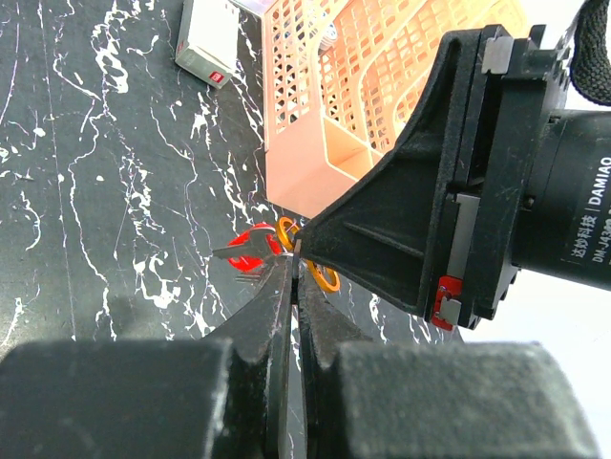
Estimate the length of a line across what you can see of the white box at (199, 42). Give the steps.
Actual span ≈ 6.3 cm
Edge pixels: (178, 41), (236, 45)
Apparent span = √((236 − 178)² + (45 − 41)²) = 58 px
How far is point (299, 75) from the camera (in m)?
0.437
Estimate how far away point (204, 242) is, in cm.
33.1
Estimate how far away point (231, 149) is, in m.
0.398
